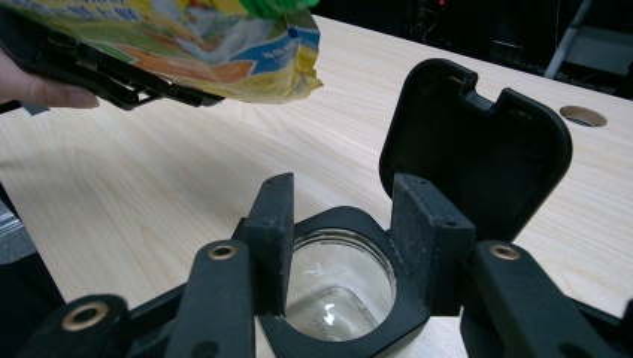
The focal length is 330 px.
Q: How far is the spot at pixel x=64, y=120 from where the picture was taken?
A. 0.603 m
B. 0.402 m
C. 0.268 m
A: B.
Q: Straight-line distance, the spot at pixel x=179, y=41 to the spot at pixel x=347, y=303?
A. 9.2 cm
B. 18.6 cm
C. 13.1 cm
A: B.
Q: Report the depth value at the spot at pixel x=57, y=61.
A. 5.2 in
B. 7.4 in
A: B.
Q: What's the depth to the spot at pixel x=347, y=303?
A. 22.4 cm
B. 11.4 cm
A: A.
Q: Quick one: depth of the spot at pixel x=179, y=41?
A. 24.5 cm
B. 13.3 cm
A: B.
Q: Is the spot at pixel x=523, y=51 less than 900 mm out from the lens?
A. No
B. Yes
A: A.
